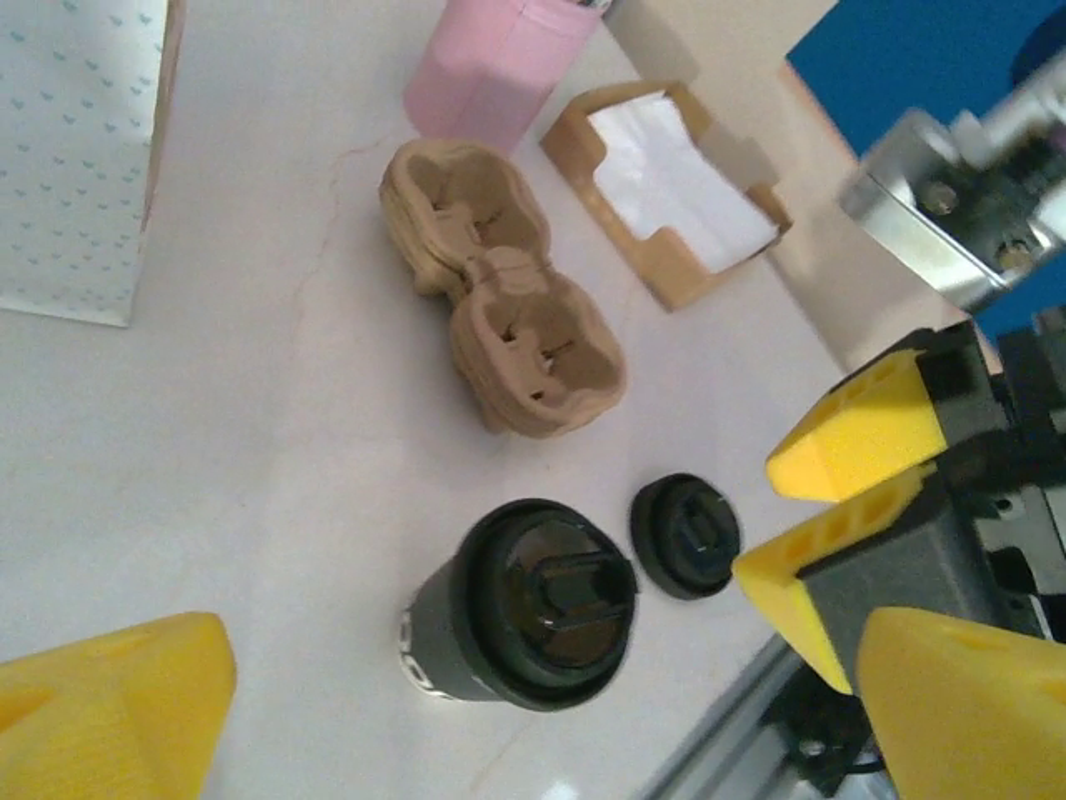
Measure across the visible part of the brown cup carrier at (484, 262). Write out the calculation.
True span ≈ 21.4 cm
Edges: (414, 140), (578, 427)
Span in pixels = √((578 - 414)² + (427 - 140)²) = 331 px
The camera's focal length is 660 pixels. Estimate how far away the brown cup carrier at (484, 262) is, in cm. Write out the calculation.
Distance from the camera = focal length · true span / span in pixels = 660 · 21.4 / 331 = 42.7 cm
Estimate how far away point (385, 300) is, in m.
0.44
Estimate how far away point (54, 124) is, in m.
0.23
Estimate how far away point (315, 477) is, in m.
0.36
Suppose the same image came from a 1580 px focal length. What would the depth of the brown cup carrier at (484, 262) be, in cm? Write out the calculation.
Distance from the camera = focal length · true span / span in pixels = 1580 · 21.4 / 331 = 102.2 cm
